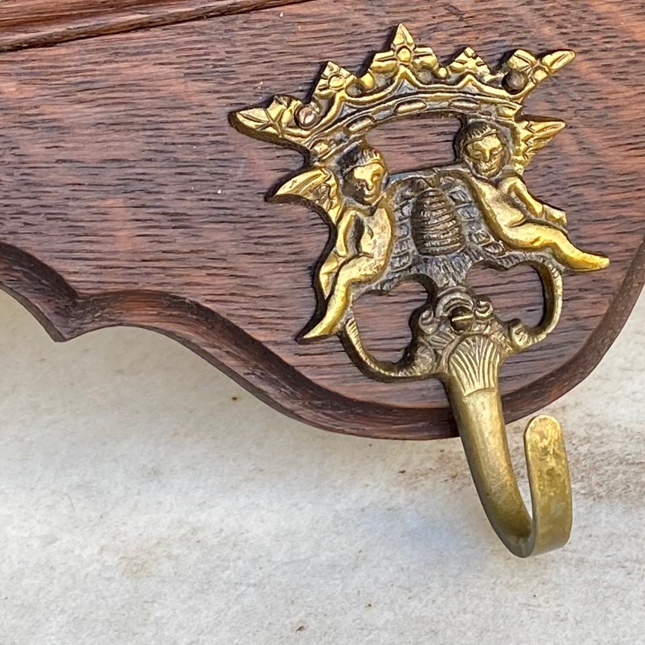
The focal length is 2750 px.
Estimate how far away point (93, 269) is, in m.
0.691
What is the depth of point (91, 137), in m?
0.686
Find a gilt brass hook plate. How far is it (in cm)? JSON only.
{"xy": [440, 246], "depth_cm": 71.3}
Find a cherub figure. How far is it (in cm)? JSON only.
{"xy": [352, 231], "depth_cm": 70.8}
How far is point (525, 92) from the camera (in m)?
0.714
